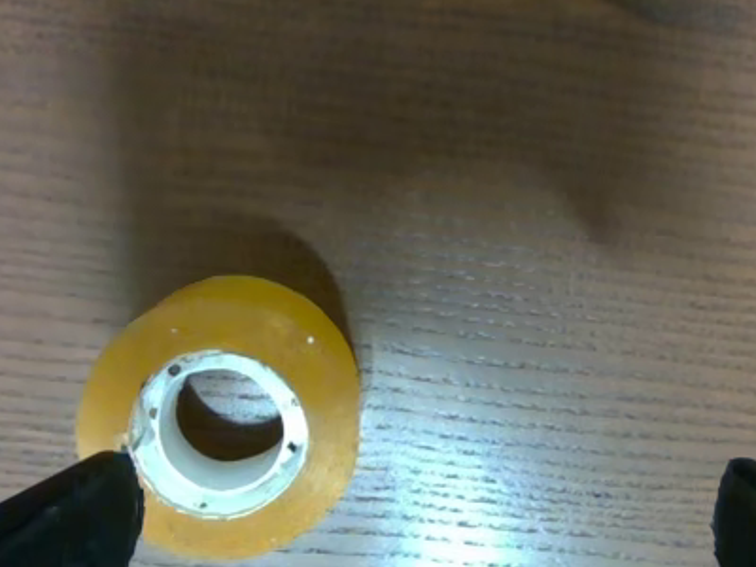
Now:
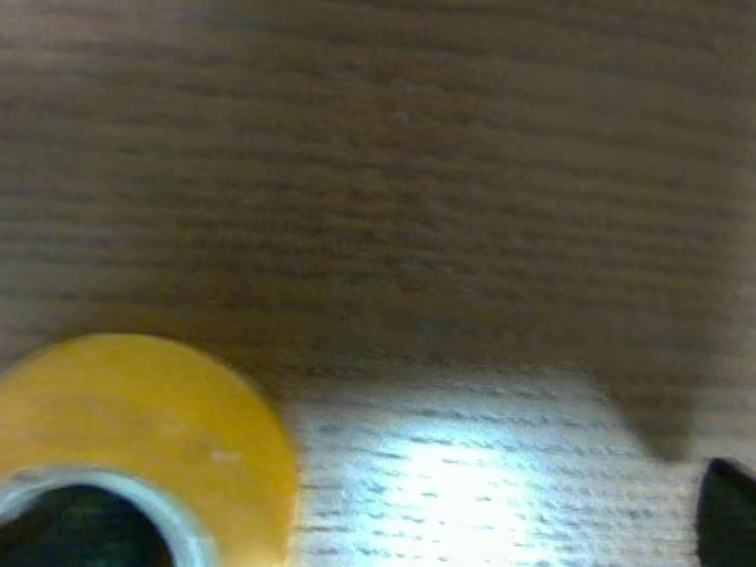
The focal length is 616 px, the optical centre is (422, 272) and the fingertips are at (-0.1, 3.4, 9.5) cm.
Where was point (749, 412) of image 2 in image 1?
[679, 424]
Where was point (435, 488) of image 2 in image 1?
[456, 473]
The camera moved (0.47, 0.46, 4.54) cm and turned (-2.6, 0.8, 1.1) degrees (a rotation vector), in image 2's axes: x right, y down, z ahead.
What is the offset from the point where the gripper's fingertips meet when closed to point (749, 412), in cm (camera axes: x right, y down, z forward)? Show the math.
In image 1: (679, 424)
Lens distortion: small
Corrected for the turn = (679, 424) rotated by (2.6, -0.8, -1.1) degrees = (669, 389)
Parallax in x = 669 − 749 = -80 px
Pixels from centre = 669 − 422 = 247 px
Depth = (focal length × move right − pixels from centre × move ahead) / parallax = (616 × 0.47 − 247 × 4.54) / (-80) = (289.52 − 1121.38) / (-80) = -831.86 / (-80) = 10.4 cm
Right of the camera = (x − centre x) × depth / focal length = (749 − 422) × 10.4 / 616 = 5.5 cm
Down from the camera = (y − centre y) × depth / focal length = (412 − 272) × 10.4 / 616 = 2.4 cm
Offset = (right, down, depth) − fingertips = (5.5, 2.4, 10.4) − (-0.1, 3.4, 9.5) = (5.6, -1.0, 0.9) cm
Between the fingers? no
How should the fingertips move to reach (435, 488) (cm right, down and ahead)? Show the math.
In image 1: (456, 473)
Lens distortion: small
Corrected for the turn = (456, 473) rotated by (2.6, -0.8, -1.1) degrees = (451, 442)
Parallax in y = 442 − 488 = -46 px
Pixels from centre = 442 − 272 = 170 px
Depth = (focal length × move down − pixels from centre × move ahead) / parallax = (616 × 0.46 − 170 × 4.54) / (-46) = (283.36 − 771.8) / (-46) = -488.44 / (-46) = 10.6 cm
Right of the camera = (x − centre x) × depth / focal length = (435 − 422) × 10.6 / 616 = 0.2 cm
Down from the camera = (y − centre y) × depth / focal length = (488 − 272) × 10.6 / 616 = 3.7 cm
Offset = (right, down, depth) − fingertips = (0.2, 3.7, 10.6) − (-0.1, 3.4, 9.5) = (0.3, 0.3, 1.1) cm
Between the fingers? maybe
